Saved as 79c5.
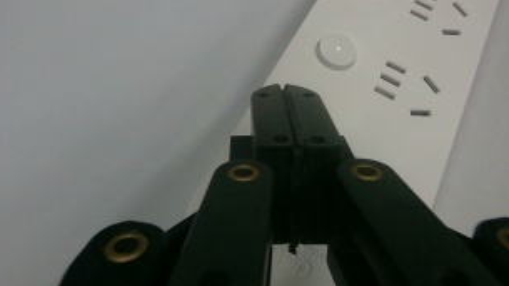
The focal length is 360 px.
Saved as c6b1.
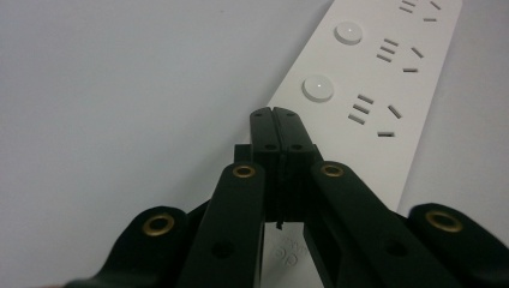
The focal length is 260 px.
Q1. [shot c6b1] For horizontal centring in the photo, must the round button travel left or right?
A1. Left.

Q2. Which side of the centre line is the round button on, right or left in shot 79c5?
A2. Right.

